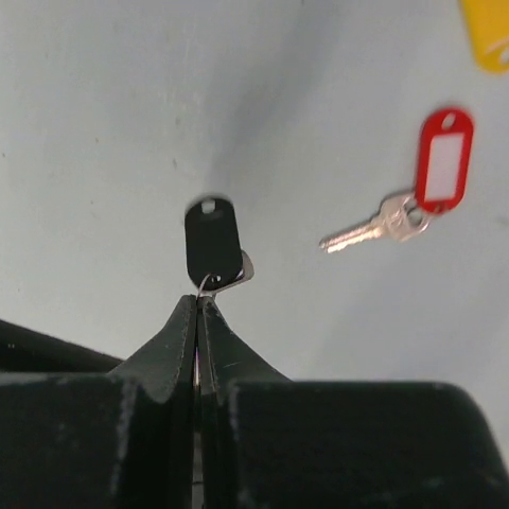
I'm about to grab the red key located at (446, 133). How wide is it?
0.9 in
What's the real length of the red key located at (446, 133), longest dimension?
1.9 in
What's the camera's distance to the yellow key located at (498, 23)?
6.4 in
